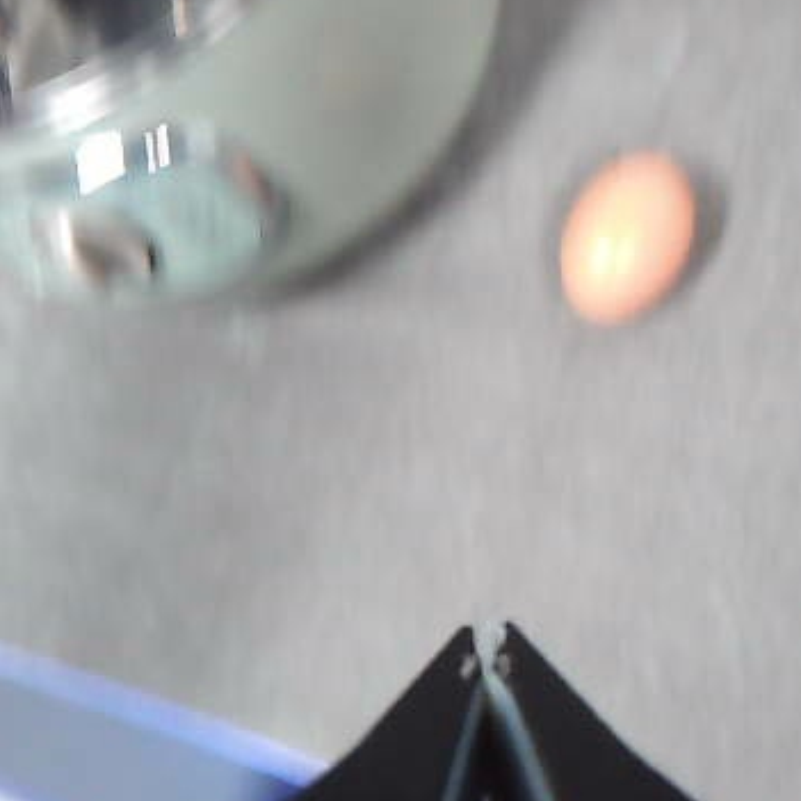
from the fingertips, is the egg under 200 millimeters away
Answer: No.
